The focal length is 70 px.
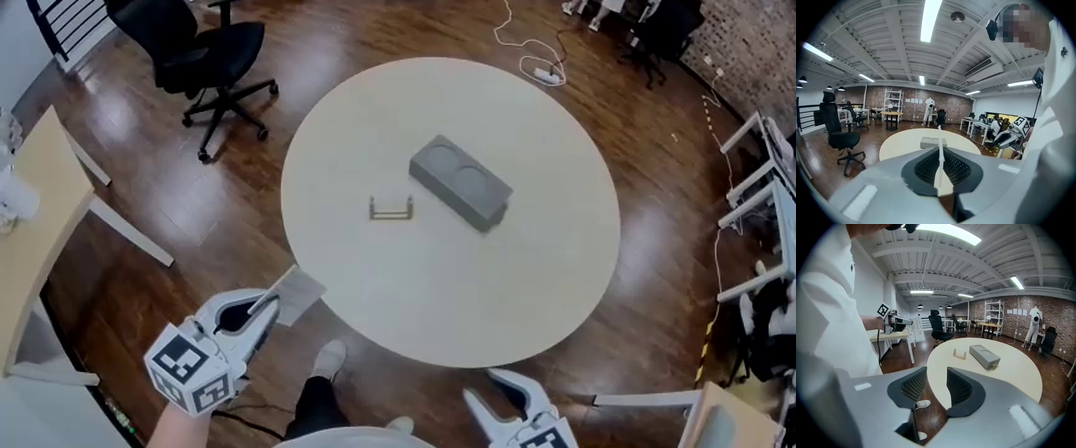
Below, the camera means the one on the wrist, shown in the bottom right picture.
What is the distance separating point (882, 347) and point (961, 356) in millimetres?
2171

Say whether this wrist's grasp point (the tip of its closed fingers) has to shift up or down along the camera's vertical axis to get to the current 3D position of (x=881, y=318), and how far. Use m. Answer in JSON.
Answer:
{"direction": "up", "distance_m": 0.139}

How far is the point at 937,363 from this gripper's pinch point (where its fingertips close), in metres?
0.375

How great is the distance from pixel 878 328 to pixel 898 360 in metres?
1.651

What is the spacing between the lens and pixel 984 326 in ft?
8.309

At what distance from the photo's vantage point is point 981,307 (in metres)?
4.115

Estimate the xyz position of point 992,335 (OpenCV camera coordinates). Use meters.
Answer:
(2.332, 0.024, 2.307)

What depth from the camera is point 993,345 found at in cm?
64.7

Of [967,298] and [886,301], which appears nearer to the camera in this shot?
[886,301]

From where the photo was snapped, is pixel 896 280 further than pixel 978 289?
No

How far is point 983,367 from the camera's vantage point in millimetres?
365

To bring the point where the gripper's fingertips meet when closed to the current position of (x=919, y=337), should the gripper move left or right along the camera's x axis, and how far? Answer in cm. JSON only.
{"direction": "left", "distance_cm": 8.8}

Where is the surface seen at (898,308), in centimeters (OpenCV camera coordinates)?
(-219.7, -149.9, 327.4)

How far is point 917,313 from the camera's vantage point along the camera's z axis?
543.5 centimetres

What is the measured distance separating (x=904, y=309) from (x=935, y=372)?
525.3 centimetres

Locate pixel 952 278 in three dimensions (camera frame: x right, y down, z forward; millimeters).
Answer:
(761, -2778, 2578)

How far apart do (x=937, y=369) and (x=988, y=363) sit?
1.068ft

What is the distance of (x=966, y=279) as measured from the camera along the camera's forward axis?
8.725 ft

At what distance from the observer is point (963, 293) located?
439.6 cm

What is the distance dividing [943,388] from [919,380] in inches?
10.72

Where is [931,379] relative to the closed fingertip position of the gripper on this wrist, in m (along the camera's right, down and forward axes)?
(-0.025, 0.190, 0.220)

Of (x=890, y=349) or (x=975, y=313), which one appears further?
(x=975, y=313)

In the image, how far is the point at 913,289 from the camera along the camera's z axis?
11.683 feet

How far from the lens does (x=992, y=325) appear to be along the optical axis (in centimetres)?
206.0

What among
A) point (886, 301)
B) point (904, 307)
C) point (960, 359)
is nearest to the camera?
point (960, 359)

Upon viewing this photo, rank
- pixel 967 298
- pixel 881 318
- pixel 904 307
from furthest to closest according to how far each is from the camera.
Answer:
pixel 967 298, pixel 904 307, pixel 881 318

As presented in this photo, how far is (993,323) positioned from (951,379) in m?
4.629
